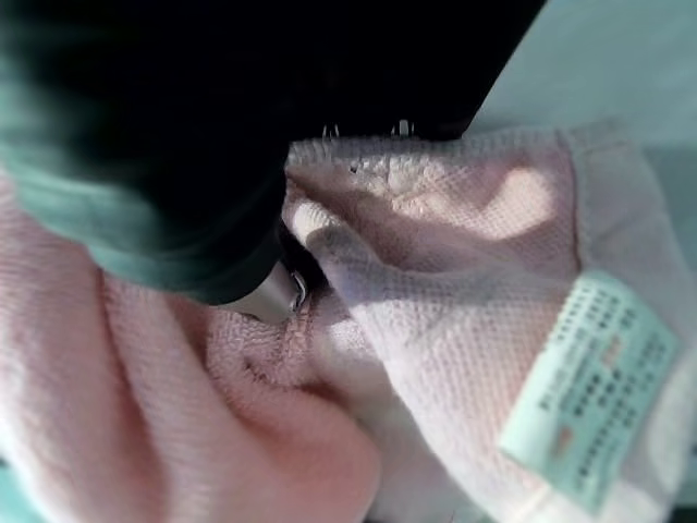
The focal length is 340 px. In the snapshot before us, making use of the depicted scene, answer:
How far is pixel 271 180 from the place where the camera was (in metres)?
0.081

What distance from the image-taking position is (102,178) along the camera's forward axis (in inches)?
2.33

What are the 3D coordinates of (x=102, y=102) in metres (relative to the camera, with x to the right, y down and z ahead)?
(-0.034, -0.026, 0.052)

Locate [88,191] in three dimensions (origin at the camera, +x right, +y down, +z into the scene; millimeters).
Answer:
(-43, -16, 62)

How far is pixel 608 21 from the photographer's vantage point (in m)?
0.148

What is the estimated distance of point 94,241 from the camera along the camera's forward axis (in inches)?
2.94

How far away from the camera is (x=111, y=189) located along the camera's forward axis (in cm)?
6.1

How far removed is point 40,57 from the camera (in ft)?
0.151

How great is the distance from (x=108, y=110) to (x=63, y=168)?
0.014 meters

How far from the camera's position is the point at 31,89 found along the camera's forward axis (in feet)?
0.160

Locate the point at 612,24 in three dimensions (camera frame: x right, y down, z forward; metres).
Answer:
(0.123, -0.111, 0.148)

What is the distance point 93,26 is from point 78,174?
23 mm

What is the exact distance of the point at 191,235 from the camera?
0.075 meters

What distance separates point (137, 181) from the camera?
0.061 meters

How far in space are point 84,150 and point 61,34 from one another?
1.6 centimetres
